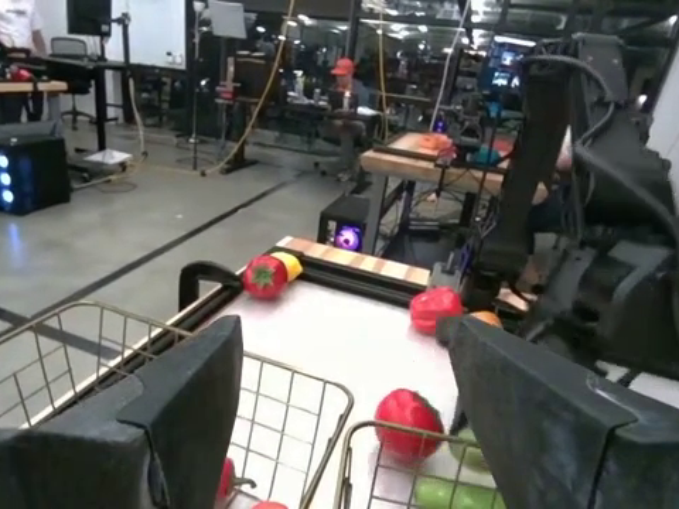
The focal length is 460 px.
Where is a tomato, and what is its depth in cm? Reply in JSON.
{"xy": [436, 304], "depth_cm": 67.8}
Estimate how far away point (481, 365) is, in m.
0.089
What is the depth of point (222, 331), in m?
0.094
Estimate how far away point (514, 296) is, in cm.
72.2
